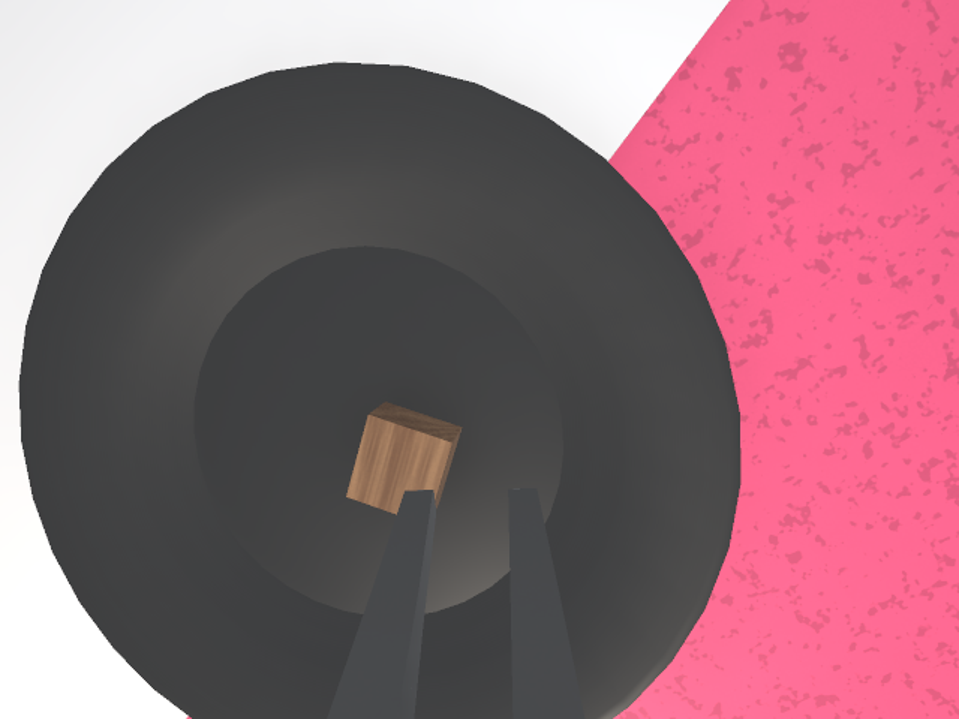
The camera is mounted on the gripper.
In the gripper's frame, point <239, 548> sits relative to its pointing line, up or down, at 47 mm down.
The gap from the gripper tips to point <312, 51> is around 136 mm.
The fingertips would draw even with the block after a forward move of 17 mm.
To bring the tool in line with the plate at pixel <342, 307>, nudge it left.
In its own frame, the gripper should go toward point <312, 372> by 51 mm to the left and 11 mm up.
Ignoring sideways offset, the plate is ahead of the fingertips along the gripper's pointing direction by 49 mm.
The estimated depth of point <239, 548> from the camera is 193 mm.
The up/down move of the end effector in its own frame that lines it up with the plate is 30 mm up.
